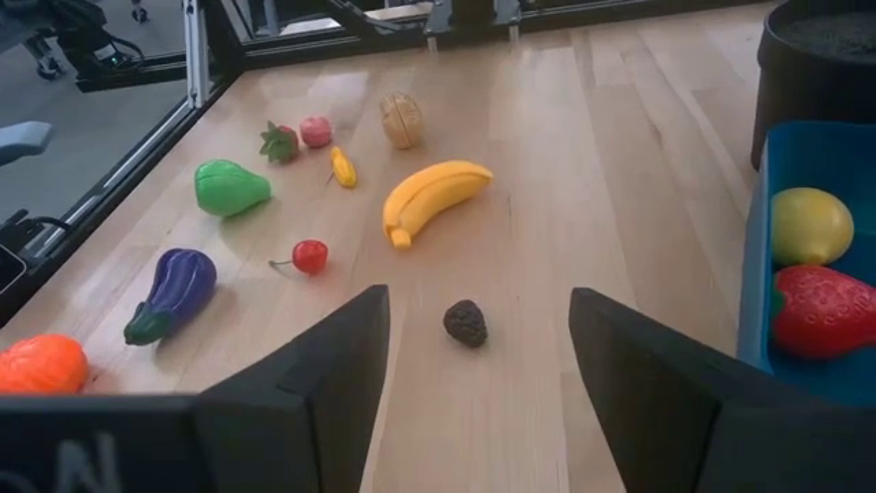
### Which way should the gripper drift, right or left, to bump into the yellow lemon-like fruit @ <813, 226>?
right

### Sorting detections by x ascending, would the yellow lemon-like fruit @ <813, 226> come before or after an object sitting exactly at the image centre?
after

